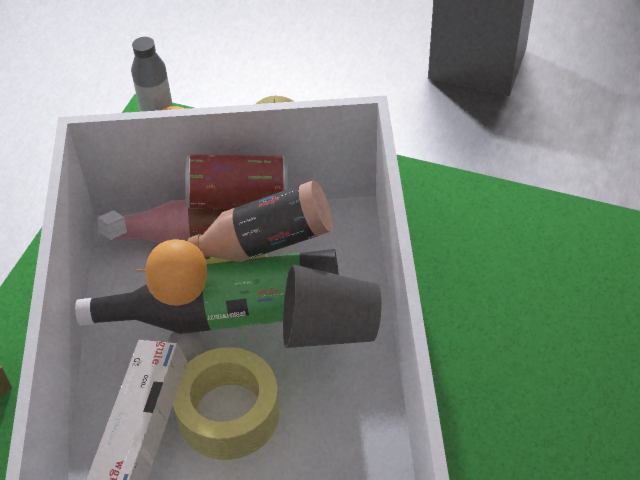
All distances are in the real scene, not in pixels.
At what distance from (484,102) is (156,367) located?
5.149ft

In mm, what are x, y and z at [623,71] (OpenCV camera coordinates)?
(759, -422, 2522)

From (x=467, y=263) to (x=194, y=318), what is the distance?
36.5cm

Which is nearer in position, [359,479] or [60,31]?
[359,479]

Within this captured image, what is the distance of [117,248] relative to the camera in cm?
130.4

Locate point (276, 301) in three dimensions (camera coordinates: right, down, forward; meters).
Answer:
(-0.048, 0.068, 1.114)

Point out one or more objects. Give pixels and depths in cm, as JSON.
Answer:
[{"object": "bottle", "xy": [218, 300], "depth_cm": 111.5}]

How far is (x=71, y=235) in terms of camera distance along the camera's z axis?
1.195 m

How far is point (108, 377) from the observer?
117.8 cm

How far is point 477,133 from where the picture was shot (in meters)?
2.395

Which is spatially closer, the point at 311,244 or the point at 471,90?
the point at 311,244

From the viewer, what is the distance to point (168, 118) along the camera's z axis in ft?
3.999

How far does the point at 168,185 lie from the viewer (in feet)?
4.293

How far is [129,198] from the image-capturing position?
1322 mm

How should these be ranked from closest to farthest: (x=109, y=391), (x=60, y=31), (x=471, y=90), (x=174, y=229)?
(x=109, y=391) → (x=174, y=229) → (x=471, y=90) → (x=60, y=31)

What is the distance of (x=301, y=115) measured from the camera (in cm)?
123.0

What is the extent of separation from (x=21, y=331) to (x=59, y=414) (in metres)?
0.187

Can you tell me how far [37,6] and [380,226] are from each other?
1.793 meters
